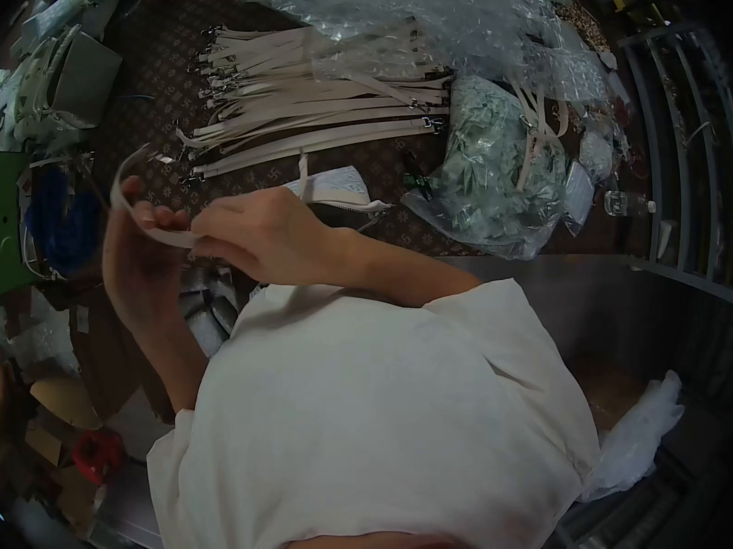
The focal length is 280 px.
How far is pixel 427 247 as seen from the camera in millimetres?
548

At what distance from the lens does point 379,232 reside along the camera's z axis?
1.732ft

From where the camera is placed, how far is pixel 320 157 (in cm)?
47.4

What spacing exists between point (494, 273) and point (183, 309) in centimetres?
162.9

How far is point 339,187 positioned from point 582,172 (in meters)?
0.637

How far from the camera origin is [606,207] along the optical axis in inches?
22.96

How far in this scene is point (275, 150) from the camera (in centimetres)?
46.7

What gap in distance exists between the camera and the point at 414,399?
6.18 inches

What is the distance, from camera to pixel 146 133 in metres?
0.408

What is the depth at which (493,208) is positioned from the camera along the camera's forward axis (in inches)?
19.79

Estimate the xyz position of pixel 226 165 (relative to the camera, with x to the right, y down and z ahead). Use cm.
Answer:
(-26.1, -20.7, 45.5)

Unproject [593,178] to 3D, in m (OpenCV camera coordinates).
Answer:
(0.622, -0.261, 0.545)

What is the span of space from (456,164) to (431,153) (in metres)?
0.071

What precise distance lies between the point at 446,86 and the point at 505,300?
19.06 inches

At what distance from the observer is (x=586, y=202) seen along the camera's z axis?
1.793 feet

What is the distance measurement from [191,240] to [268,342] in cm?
9.8

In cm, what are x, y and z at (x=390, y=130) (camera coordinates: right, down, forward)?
(4.7, -26.9, 47.7)

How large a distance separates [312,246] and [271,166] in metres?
0.351
